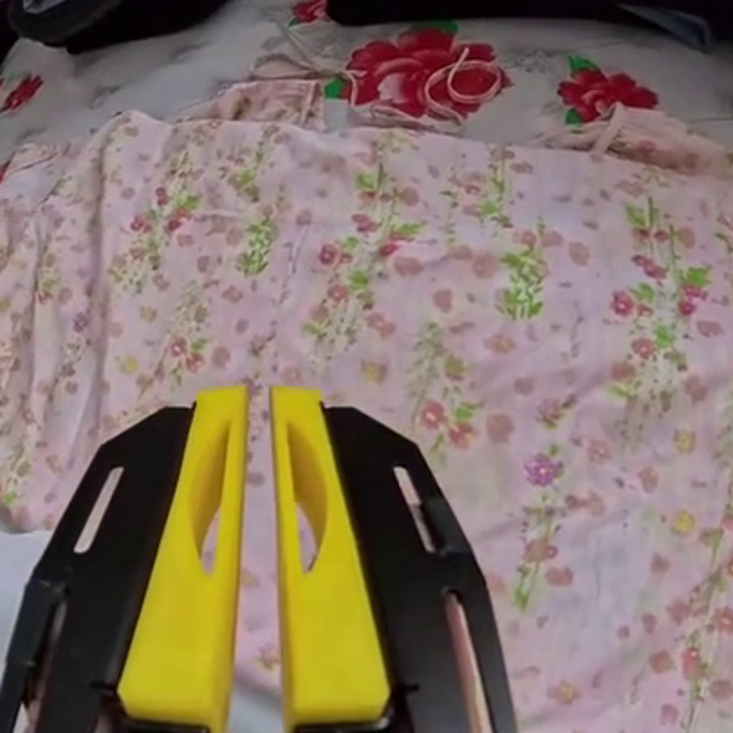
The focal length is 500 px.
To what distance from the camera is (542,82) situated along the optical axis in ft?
1.30

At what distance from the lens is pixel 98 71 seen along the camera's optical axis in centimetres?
56.2

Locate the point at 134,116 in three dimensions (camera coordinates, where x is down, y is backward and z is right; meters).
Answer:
(-0.256, -0.437, -0.217)

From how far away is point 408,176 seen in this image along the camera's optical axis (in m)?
0.35

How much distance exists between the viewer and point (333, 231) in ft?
1.14

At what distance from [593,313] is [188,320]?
0.27 metres

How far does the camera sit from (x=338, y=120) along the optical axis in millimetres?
421

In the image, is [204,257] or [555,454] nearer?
[555,454]

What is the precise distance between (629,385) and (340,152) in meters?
0.25

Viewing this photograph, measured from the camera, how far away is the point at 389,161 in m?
0.36

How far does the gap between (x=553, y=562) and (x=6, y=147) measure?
2.536ft

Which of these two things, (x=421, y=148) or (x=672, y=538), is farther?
(x=421, y=148)

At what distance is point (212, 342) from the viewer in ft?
1.13

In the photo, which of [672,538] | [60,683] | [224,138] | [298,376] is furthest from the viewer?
[224,138]

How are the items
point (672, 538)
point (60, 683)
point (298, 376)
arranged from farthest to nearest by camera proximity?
point (298, 376), point (672, 538), point (60, 683)

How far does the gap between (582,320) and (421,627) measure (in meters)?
0.26

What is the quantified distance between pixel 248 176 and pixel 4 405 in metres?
0.29

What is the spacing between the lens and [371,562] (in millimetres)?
77

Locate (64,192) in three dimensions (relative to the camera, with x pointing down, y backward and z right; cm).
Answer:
(-18.2, -42.7, -29.0)

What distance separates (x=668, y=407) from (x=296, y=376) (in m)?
0.22

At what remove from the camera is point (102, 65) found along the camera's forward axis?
1.851 ft

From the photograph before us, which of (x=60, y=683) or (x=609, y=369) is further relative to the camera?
(x=609, y=369)

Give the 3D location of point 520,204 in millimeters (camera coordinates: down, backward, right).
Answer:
(-105, -329, 105)
